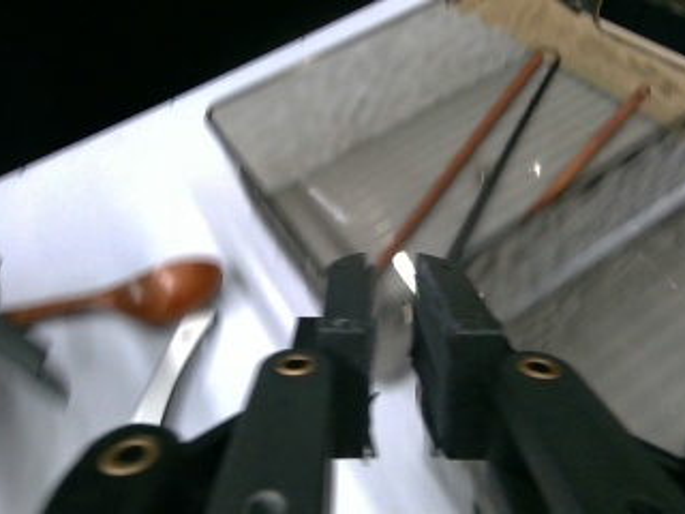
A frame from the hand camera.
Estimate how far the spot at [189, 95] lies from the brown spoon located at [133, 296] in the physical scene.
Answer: approx. 20.1 cm
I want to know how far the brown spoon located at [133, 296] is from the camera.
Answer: approx. 26.3 cm
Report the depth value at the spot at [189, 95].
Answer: approx. 38.7 cm
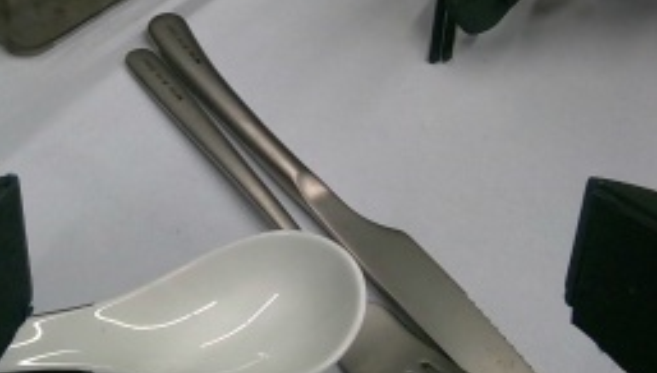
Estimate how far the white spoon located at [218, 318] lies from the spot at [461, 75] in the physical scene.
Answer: approx. 16.2 cm
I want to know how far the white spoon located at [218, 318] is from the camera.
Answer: approx. 14.4 cm
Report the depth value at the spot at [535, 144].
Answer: approx. 23.1 cm
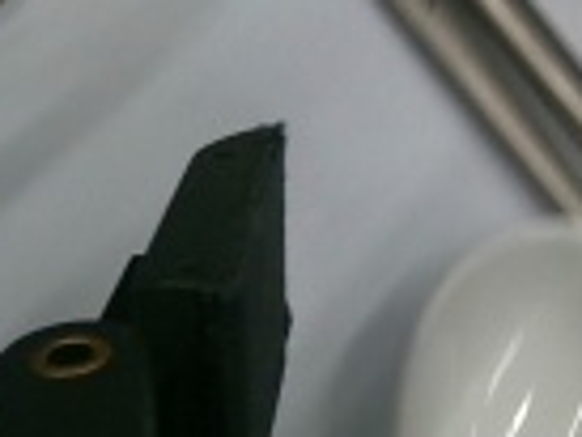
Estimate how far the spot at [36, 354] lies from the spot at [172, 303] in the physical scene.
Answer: approx. 1.1 cm
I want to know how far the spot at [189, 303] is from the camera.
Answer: approx. 7.4 cm
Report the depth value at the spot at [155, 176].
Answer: approx. 16.5 cm
